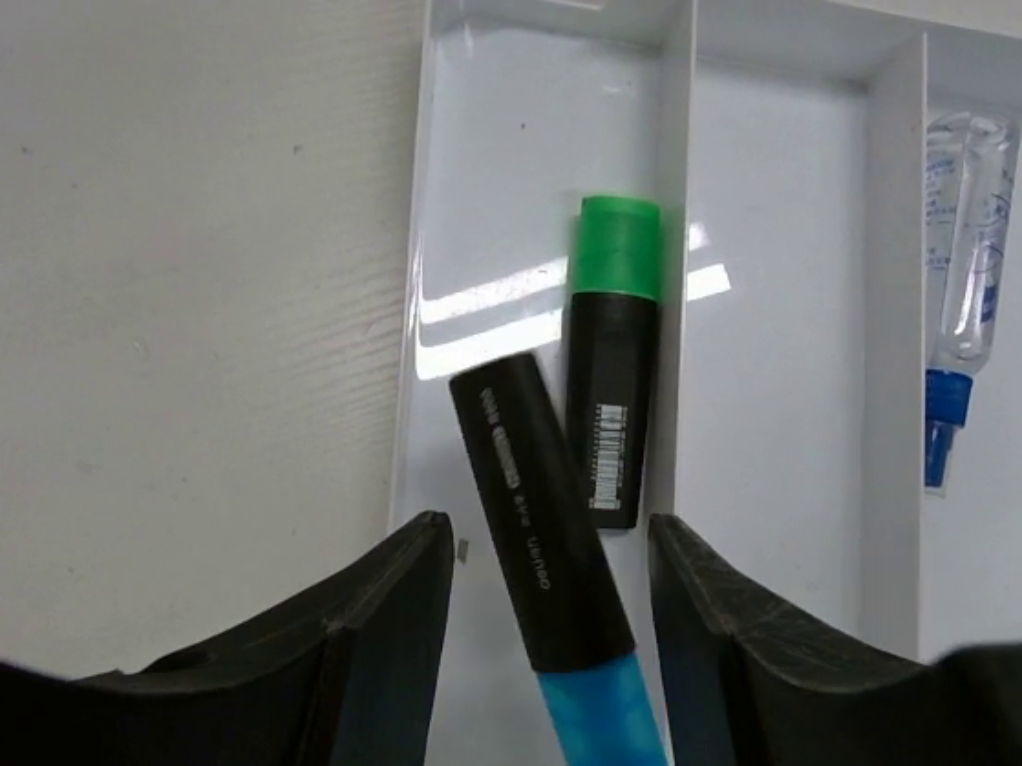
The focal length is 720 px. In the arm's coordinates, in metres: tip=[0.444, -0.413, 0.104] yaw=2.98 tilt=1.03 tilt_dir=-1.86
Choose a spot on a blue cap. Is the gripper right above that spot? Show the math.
Blue cap: at (598, 704)
Spot straight below the gripper: (543, 527)
Error right in the image: about 0.013 m
Error up in the image: about -0.038 m
Image right, in the arm's axes = (cos(yaw), sin(yaw)) = (cos(2.98), sin(2.98)) = (-0.987, 0.161)
Image up, in the arm's axes = (-sin(yaw), cos(yaw)) = (-0.161, -0.987)
Move = error right * image right + error up * image up = 0.013 * (-0.987, 0.161) + (-0.038) * (-0.161, -0.987) = (-0.007, 0.040) m
New position = tip + move = (0.444, -0.413) + (-0.007, 0.040) = (0.437, -0.373) m
Length of the move = sqrt((-0.007)^2 + 0.040^2) = 0.041 m
Lined up (within 0.02 m)? 0.041 >= 0.02, so no
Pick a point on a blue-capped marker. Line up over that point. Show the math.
Blue-capped marker: at (569, 613)
Spot straight below the gripper: (543, 527)
Error right in the image: about 0.006 m
Error up in the image: about -0.018 m
Image right, in the arm's axes = (cos(yaw), sin(yaw)) = (cos(2.98), sin(2.98)) = (-0.987, 0.161)
Image up, in the arm's axes = (-sin(yaw), cos(yaw)) = (-0.161, -0.987)
Move = error right * image right + error up * image up = 0.006 * (-0.987, 0.161) + (-0.018) * (-0.161, -0.987) = (-0.003, 0.019) m
New position = tip + move = (0.444, -0.413) + (-0.003, 0.019) = (0.441, -0.394) m
Length of the move = sqrt((-0.003)^2 + 0.019^2) = 0.019 m
Already lined up (within 0.02 m)? 0.019 < 0.02, so yes
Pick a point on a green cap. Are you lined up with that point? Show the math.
Green cap: at (618, 238)
Spot straight below the gripper: (543, 527)
Error right in the image: about 0.032 m
Error up in the image: about 0.090 m
Image right, in the arm's axes = (cos(yaw), sin(yaw)) = (cos(2.98), sin(2.98)) = (-0.987, 0.161)
Image up, in the arm's axes = (-sin(yaw), cos(yaw)) = (-0.161, -0.987)
Move = error right * image right + error up * image up = 0.032 * (-0.987, 0.161) + 0.090 * (-0.161, -0.987) = (-0.046, -0.084) m
New position = tip + move = (0.444, -0.413) + (-0.046, -0.084) = (0.398, -0.497) m
Length of the move = sqrt((-0.046)^2 + (-0.084)^2) = 0.096 m
Lined up (within 0.02 m)? 0.096 >= 0.02, so no
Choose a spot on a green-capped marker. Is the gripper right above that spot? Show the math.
Green-capped marker: at (615, 282)
Spot straight below the gripper: (543, 527)
Error right in the image: about 0.030 m
Error up in the image: about 0.076 m
Image right, in the arm's axes = (cos(yaw), sin(yaw)) = (cos(2.98), sin(2.98)) = (-0.987, 0.161)
Image up, in the arm's axes = (-sin(yaw), cos(yaw)) = (-0.161, -0.987)
Move = error right * image right + error up * image up = 0.030 * (-0.987, 0.161) + 0.076 * (-0.161, -0.987) = (-0.042, -0.070) m
New position = tip + move = (0.444, -0.413) + (-0.042, -0.070) = (0.402, -0.483) m
Length of the move = sqrt((-0.042)^2 + (-0.070)^2) = 0.082 m
Lined up (within 0.02 m)? 0.082 >= 0.02, so no
